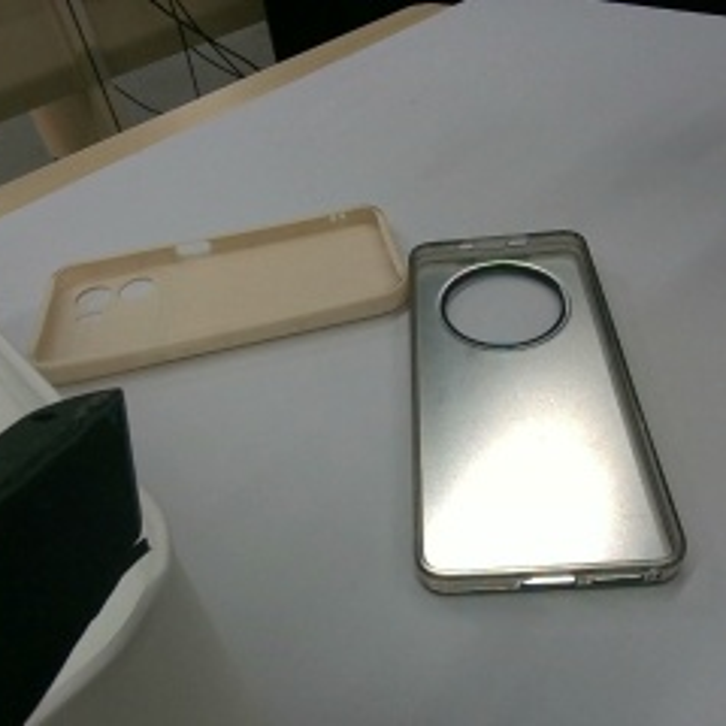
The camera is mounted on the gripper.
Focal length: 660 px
Tell me the width of the grey translucent phone case in the real world. Answer: Approx. 3.2 in.
Say the depth of the grey translucent phone case. Answer: Approx. 8.5 in.
